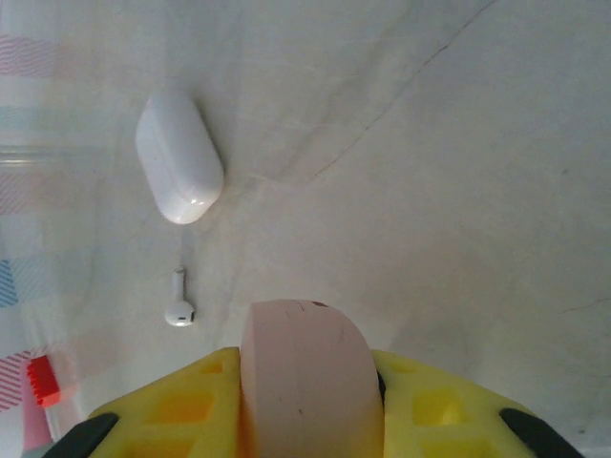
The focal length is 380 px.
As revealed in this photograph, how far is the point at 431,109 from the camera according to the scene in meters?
0.103

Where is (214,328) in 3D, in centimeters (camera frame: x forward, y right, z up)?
(19.9, -4.6, -5.2)

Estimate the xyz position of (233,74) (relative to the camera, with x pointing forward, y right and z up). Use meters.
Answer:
(0.158, -0.028, 0.066)

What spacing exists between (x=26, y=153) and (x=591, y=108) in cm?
53.3

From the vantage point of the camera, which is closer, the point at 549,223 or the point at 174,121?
the point at 549,223

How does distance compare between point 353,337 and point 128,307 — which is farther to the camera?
point 128,307

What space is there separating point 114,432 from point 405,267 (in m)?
0.086

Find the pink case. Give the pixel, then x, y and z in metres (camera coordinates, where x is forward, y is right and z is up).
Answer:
[305, 339], at (0.072, 0.001, -0.021)

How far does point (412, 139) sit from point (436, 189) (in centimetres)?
1.6

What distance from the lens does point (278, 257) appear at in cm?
15.5

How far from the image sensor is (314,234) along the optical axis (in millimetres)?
139

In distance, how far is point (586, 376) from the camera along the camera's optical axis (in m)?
0.087

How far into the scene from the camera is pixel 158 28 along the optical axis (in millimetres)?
194

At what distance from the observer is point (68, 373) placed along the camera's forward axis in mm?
461

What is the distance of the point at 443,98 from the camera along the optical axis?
100 mm

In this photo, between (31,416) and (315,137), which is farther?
(31,416)

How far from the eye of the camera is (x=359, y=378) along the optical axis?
72mm
